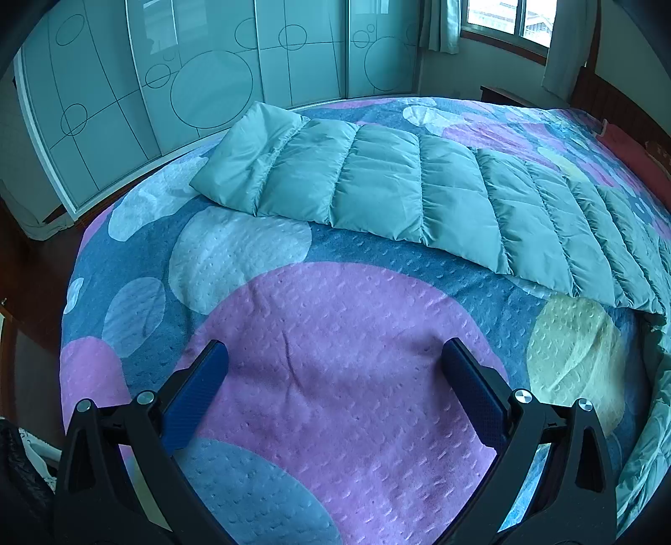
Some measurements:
From where the camera stands, is the spot at pixel (434, 366) or the spot at pixel (349, 54) closer? Tell me briefly.
Answer: The closer one is the spot at pixel (434, 366).
How far from the camera would you say the spot at pixel (430, 395) is (metres)? Tell me briefly.
Answer: The spot at pixel (430, 395) sits about 0.091 metres away.
Say which is nearer to the lens: the spot at pixel (157, 122) or the spot at pixel (215, 429). Tell me briefly.
Answer: The spot at pixel (215, 429), it seems.
What is the distance between the camera and the spot at pixel (349, 475) (metres)? Tell me briefly.
Answer: Its depth is about 0.073 metres.
Give the depth of the spot at pixel (219, 377) relative to the camera. Give it in metres. Tell me briefly.
Answer: Looks like 0.093 metres.
Report the point-to-point distance between the spot at pixel (157, 122) and the spot at pixel (215, 429). Give it in metres. Tell me briefly.
Answer: approx 1.775 metres
How far apart are the spot at pixel (434, 366) and the spot at pixel (349, 54) in real space, point to point (metres)? Tell me briefly.
Answer: I'd say 2.000 metres.
